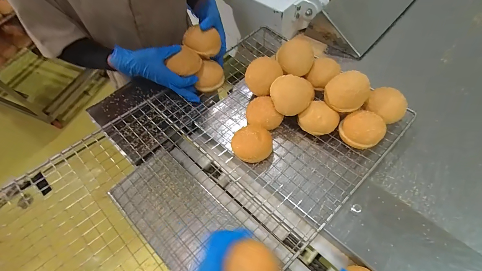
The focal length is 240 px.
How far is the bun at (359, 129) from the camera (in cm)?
55.1
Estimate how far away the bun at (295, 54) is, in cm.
63.1
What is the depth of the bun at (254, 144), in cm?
54.7
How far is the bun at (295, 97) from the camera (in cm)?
56.9
